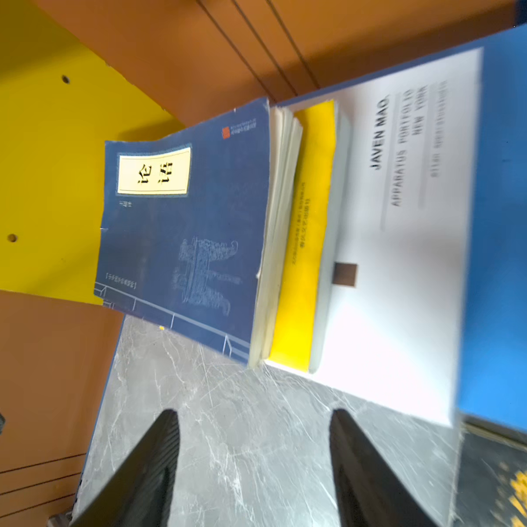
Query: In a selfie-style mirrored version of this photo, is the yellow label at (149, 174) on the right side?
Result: Yes.
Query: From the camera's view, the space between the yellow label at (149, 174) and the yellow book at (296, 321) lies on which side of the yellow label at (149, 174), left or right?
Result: Right.
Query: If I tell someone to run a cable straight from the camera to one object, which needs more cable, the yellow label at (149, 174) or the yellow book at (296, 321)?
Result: The yellow label.
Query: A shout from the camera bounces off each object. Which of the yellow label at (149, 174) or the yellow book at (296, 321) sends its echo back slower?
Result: The yellow label.
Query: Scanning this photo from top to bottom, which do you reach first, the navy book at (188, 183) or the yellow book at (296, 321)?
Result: The navy book.
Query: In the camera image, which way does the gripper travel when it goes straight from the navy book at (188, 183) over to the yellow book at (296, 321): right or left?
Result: Right.
